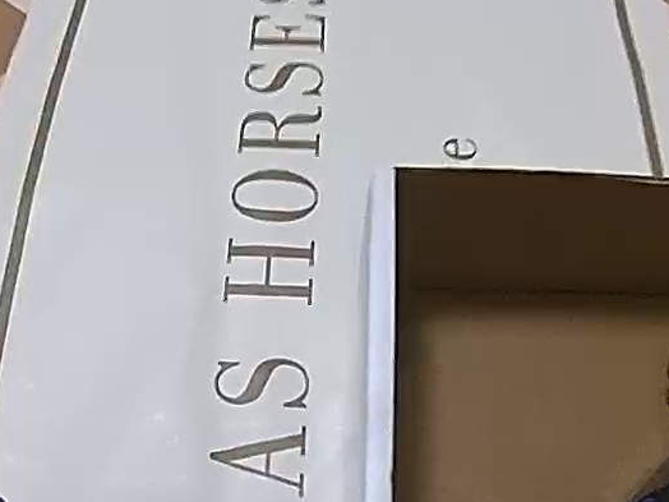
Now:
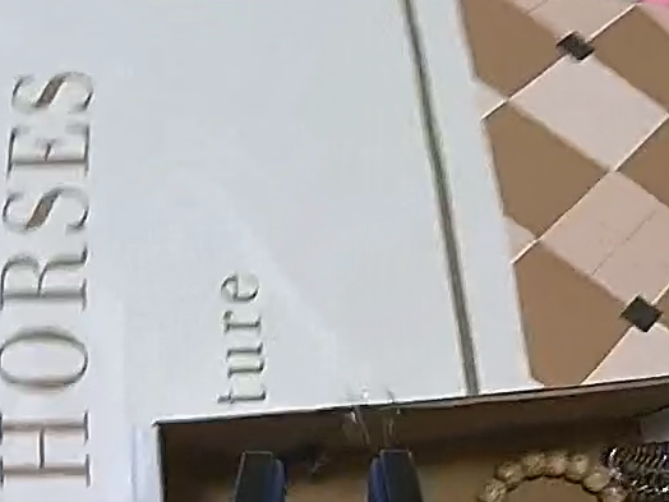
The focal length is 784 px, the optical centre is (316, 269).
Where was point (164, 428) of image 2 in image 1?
[401, 175]
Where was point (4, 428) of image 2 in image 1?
[233, 251]
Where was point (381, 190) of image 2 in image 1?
[585, 81]
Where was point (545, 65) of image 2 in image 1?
out of view
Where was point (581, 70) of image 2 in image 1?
out of view
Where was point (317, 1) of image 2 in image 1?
out of view
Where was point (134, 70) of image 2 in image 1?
out of view
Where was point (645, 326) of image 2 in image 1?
out of view
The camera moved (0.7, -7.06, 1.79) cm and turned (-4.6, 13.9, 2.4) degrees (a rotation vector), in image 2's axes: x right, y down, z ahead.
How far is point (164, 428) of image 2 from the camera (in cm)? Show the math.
Match in image 1: (401, 175)
Lens distortion: small
Without the rotation = (401, 175) rotated by (4.6, -13.9, -2.4) degrees = (204, 110)
Shift in y = 110 - 428 = -318 px
Pixels from centre = 110 - 269 = -159 px
Depth = (focal length × move down - pixels from centre × move ahead) / shift = (784 × (-7.06) - (-159) × 1.79) / (-318) = (-5535.04 - (-284.61)) / (-318) = -5250.43 / (-318) = 16.5 cm
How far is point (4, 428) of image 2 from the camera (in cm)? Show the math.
Match in image 1: (233, 251)
Lens distortion: too large to triangulate
Depth ≈ 21.9 cm
